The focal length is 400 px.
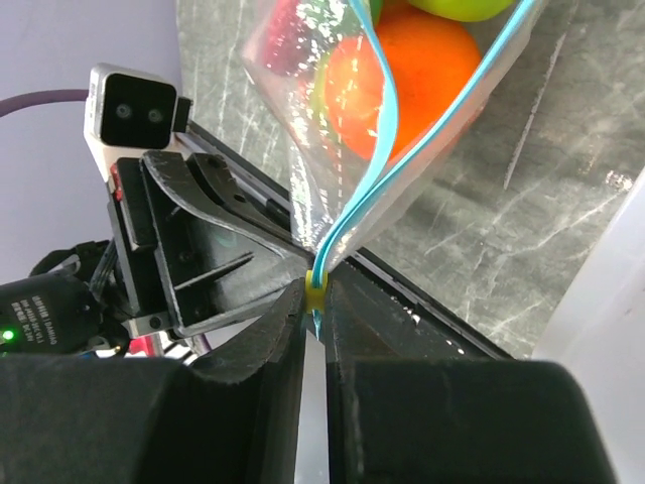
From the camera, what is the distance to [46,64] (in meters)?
0.487

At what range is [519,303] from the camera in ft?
0.829

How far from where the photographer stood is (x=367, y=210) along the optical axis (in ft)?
0.468

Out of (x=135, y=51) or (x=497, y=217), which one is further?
(x=135, y=51)

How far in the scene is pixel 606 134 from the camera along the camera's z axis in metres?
0.190

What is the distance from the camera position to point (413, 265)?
31.7 centimetres

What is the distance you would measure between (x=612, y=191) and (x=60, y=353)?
0.314 metres

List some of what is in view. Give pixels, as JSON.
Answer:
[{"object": "green apple", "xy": [464, 9]}]

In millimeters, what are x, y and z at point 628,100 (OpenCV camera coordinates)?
(137, -64, 180)

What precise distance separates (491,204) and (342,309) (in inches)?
6.84

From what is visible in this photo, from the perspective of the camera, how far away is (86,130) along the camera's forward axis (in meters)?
0.229

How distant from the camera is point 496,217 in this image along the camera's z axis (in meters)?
0.248

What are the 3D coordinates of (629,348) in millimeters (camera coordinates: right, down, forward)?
(154, 56, 202)

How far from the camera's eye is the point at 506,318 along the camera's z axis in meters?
0.263

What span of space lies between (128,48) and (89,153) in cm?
15.7

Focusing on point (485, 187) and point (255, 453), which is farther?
point (485, 187)

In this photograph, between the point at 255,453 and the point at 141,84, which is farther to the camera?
the point at 141,84

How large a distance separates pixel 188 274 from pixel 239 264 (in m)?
0.035
